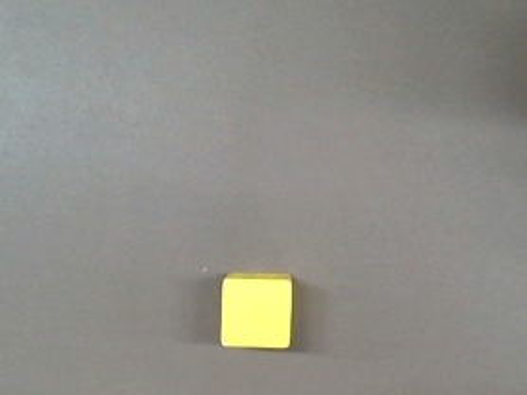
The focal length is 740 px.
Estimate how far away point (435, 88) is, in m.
0.56
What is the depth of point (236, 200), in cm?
56.9
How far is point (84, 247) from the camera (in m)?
0.57
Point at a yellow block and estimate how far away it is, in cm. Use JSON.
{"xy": [258, 300], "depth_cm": 52.7}
